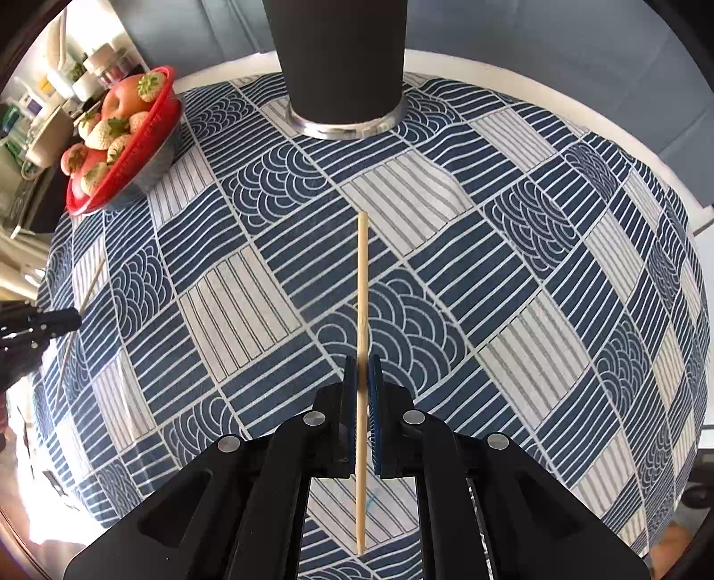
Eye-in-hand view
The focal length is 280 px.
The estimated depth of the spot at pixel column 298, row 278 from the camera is 175 mm.
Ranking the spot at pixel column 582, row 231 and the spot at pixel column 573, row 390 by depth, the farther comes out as the spot at pixel column 582, row 231.
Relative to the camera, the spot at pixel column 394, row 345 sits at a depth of 161 mm.
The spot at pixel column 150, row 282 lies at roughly 182 mm from the camera.
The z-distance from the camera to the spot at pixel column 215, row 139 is 220 mm.
